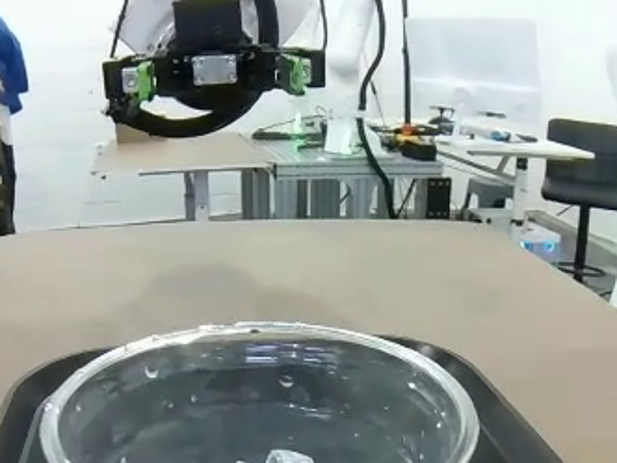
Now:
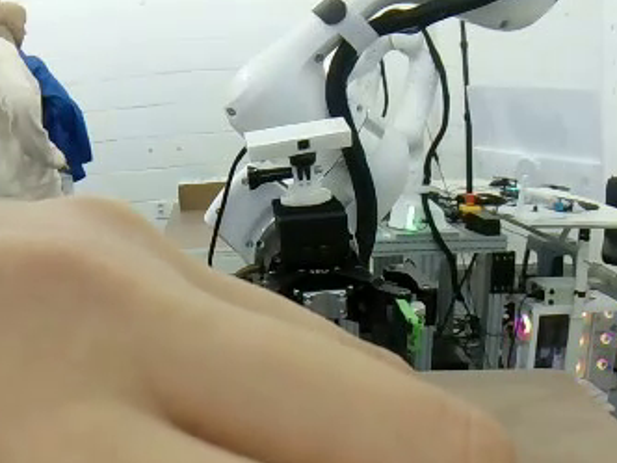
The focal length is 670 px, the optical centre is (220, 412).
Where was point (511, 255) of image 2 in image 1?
[447, 182]
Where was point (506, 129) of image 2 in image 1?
[444, 59]
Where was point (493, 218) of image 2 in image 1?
[429, 144]
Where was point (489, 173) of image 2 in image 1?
[426, 104]
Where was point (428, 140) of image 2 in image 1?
[364, 66]
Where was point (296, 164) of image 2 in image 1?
out of view
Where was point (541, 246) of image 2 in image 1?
[482, 189]
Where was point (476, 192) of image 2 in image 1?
[414, 124]
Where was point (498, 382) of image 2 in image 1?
[416, 226]
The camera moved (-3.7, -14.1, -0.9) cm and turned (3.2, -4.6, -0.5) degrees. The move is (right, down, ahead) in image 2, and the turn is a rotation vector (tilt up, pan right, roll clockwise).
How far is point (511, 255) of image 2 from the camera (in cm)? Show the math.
In image 1: (447, 182)
Lens distortion: too large to triangulate
Depth by eye ≈ 223.6 cm
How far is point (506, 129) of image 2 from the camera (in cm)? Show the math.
In image 1: (444, 59)
Lens distortion: too large to triangulate
Depth by eye ≈ 220.3 cm
